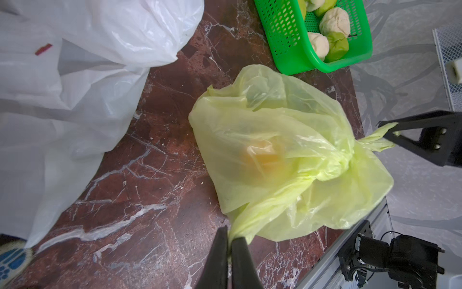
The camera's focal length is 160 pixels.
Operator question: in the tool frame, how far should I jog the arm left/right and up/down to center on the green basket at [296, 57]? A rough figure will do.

The gripper should go 13 centimeters right and 9 centimeters up.

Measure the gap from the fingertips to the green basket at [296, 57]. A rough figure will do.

My estimate: 32 centimeters.

